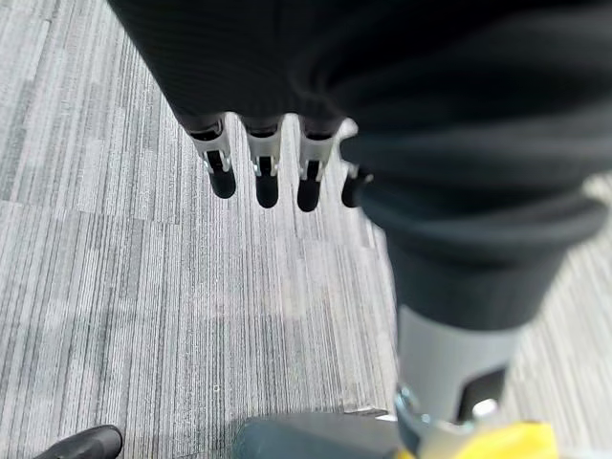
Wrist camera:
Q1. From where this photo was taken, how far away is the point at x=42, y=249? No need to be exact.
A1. 0.44 meters

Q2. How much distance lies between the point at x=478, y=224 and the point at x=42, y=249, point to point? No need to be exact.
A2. 0.58 meters

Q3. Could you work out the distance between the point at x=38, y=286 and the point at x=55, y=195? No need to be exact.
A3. 0.14 meters

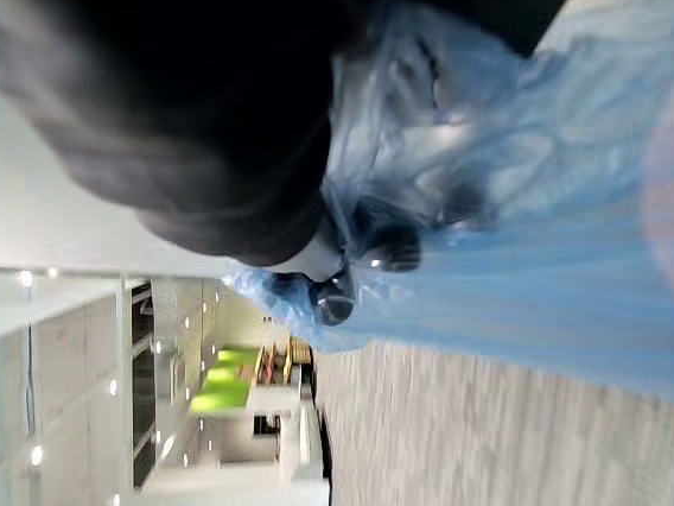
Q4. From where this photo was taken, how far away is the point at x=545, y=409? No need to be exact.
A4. 0.94 meters

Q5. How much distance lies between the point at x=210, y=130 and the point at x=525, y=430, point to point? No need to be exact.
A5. 1.18 meters

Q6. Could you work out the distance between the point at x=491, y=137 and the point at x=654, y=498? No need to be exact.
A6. 0.89 meters

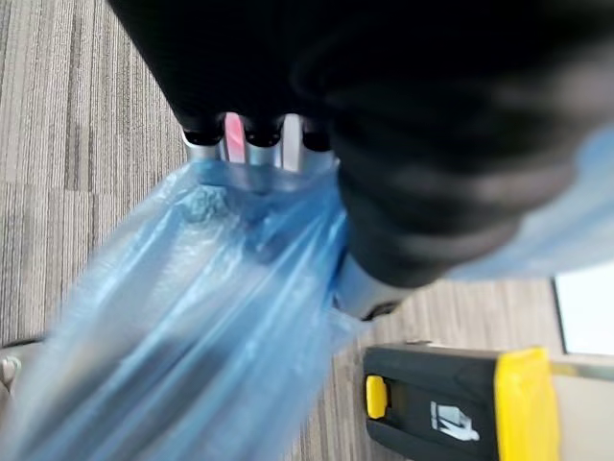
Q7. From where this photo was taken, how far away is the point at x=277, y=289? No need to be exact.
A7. 0.11 meters

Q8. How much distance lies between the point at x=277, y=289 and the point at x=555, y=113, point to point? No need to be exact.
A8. 0.09 meters

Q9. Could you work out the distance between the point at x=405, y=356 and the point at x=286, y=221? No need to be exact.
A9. 0.82 meters

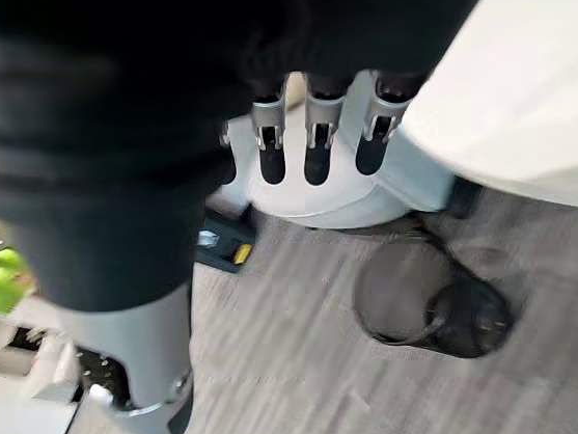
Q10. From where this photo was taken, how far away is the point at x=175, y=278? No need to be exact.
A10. 0.06 meters

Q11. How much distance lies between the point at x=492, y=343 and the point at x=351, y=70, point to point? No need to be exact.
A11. 0.77 meters

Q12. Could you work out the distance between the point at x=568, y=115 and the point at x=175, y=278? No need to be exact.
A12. 0.26 meters

